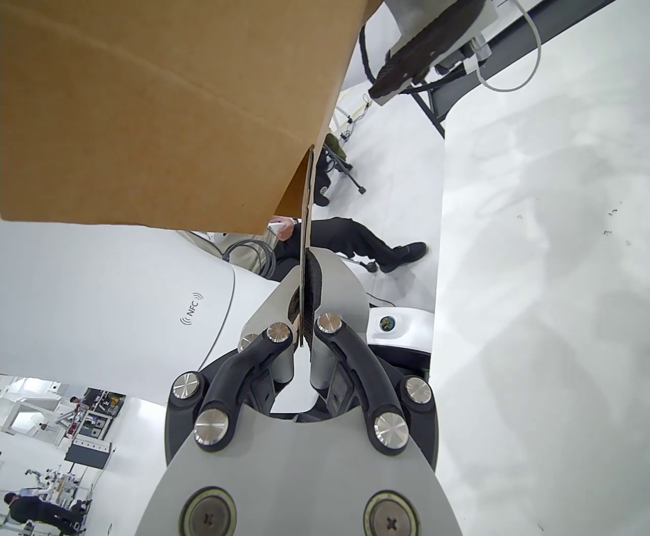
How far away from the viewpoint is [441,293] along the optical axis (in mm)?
276

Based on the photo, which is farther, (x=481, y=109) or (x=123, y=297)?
(x=481, y=109)

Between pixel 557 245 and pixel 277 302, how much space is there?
0.261 m

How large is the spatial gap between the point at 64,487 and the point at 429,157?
5119mm

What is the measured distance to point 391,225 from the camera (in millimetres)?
1447

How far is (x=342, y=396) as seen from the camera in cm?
7.6

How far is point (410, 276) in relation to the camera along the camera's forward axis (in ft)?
3.853

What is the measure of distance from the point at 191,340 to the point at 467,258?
32.6 cm

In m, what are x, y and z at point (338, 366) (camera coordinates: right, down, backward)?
(0.010, 0.035, -0.077)

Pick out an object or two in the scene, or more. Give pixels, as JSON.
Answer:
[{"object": "carton", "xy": [151, 111]}]

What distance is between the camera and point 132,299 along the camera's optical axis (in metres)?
0.247

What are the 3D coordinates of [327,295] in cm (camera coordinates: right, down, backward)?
(0.7, 1.5, -9.6)

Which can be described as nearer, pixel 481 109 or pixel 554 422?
pixel 554 422

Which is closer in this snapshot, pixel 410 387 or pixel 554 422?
pixel 410 387

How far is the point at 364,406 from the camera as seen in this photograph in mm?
63

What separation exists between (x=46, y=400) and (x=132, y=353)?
4.733m

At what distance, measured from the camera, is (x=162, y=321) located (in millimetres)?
259

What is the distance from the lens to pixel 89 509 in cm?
246.8
